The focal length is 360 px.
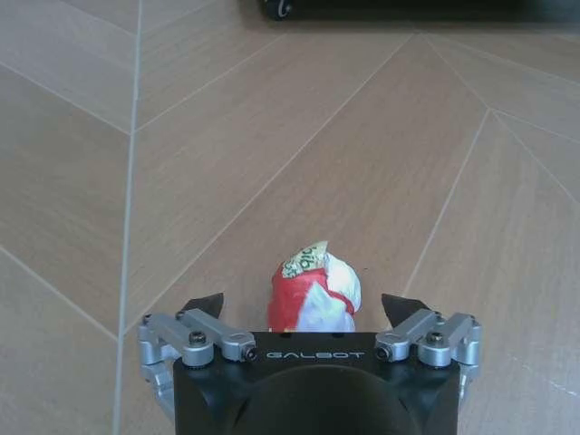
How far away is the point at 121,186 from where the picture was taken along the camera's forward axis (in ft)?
0.97

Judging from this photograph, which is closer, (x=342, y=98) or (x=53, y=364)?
(x=53, y=364)

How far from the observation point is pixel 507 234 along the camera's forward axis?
309 millimetres

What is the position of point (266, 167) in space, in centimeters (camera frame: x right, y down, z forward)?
(-1.8, -4.8, 32.6)

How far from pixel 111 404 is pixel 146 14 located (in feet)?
1.60

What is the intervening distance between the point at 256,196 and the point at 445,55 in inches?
14.72

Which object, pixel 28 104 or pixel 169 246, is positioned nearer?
pixel 169 246

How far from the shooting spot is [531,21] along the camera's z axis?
1.922 feet

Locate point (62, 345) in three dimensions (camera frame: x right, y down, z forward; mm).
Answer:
(-138, 78, 216)

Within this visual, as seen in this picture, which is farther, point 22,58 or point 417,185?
point 22,58

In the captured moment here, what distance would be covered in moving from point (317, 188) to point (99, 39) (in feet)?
1.13

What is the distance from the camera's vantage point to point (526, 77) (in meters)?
0.47

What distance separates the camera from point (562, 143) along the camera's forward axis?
39.5 cm

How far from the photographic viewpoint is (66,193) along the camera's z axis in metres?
0.29

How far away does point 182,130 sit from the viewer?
1.135ft

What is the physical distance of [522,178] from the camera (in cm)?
35.3

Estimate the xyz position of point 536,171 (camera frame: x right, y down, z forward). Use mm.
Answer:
(258, -49, 362)

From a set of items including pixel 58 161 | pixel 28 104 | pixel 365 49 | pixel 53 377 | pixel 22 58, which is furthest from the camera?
pixel 365 49

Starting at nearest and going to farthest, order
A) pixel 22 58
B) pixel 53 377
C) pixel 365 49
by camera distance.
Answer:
pixel 53 377 < pixel 22 58 < pixel 365 49

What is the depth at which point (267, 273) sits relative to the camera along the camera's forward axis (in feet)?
0.85

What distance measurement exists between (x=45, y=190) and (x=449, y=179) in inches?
14.19

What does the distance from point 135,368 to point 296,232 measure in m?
0.15

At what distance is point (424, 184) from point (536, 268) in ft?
0.38
